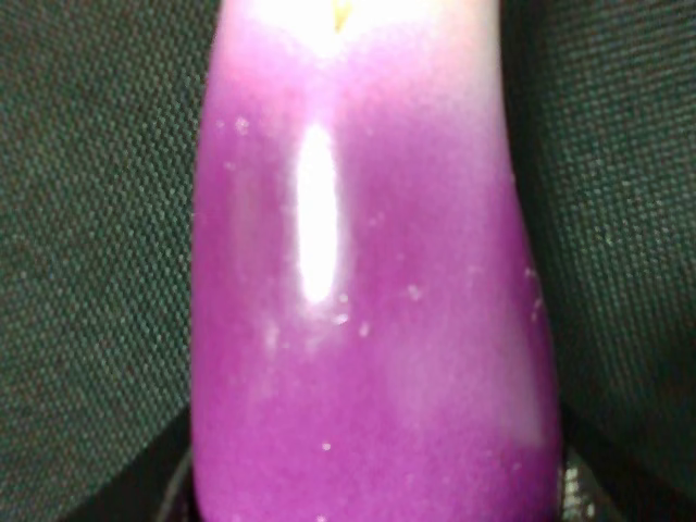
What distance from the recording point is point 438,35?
0.077 m

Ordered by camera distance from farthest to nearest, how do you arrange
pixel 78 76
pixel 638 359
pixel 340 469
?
pixel 638 359
pixel 78 76
pixel 340 469

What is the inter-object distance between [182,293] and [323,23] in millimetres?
78

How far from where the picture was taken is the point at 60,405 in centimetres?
14.3

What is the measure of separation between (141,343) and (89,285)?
16mm

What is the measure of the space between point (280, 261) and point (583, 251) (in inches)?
3.39

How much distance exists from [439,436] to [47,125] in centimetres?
9.8

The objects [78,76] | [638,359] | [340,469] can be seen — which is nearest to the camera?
[340,469]

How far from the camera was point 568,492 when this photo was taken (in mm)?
85

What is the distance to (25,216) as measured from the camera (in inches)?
5.19

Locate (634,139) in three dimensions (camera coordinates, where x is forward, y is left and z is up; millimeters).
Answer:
(134, -57, 24)

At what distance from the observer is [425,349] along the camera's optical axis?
2.89 inches

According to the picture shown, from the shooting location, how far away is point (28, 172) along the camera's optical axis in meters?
0.130

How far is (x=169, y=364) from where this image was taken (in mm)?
141

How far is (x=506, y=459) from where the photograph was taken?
0.077 metres

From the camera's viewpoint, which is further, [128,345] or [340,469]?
[128,345]

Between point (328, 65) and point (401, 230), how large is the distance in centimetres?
2.0

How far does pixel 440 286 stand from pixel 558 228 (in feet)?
0.235

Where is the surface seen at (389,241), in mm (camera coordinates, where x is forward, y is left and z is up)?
(74, -4, 2)

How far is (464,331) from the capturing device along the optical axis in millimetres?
75

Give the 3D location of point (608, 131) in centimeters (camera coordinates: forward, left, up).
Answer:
(13.3, -5.1, 2.6)

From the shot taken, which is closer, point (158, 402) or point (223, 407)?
point (223, 407)
